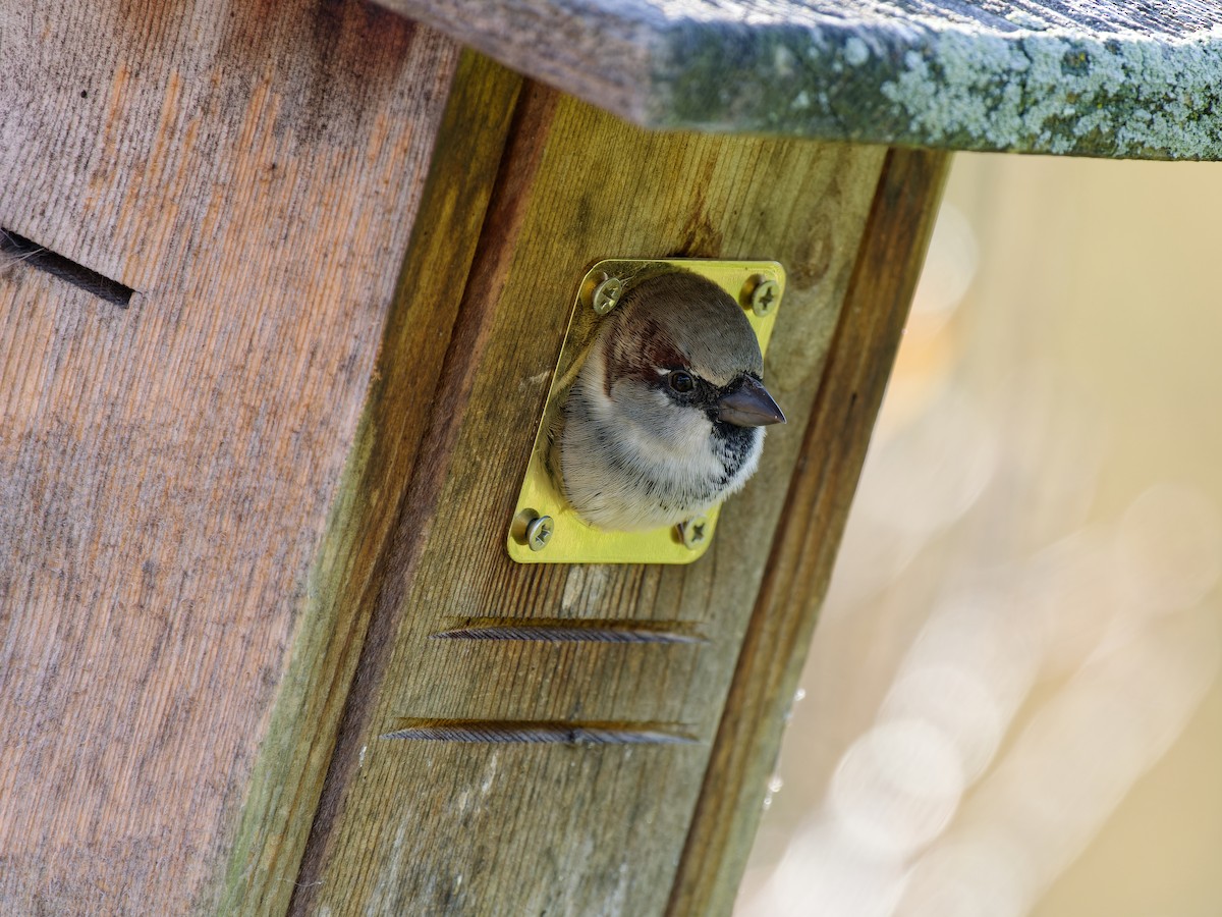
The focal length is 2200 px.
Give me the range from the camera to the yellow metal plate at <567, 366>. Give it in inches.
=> Around 15.1 in
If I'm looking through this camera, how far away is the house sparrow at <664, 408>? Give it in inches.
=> Around 15.6 in
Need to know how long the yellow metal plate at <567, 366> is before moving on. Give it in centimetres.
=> Around 6.0 cm
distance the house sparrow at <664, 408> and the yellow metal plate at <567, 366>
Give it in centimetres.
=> Around 2.2 cm
